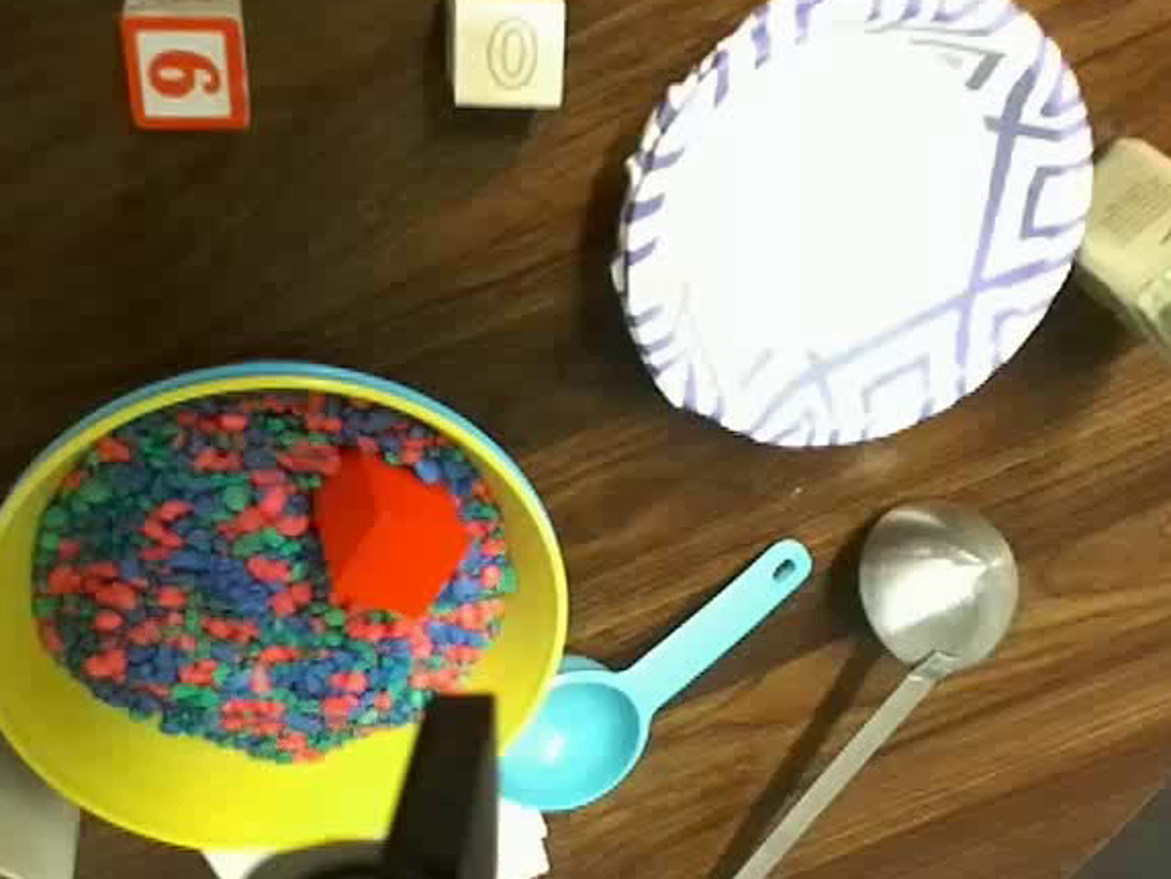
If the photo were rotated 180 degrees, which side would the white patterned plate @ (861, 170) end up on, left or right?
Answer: left
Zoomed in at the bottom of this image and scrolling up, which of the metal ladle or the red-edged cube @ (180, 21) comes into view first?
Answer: the metal ladle
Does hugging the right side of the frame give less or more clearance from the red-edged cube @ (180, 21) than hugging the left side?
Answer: more
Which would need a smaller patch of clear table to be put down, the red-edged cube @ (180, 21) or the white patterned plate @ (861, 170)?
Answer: the red-edged cube
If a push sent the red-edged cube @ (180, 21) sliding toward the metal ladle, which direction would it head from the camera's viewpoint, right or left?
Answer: right
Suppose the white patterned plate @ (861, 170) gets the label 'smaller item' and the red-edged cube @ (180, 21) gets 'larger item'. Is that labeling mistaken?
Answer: yes
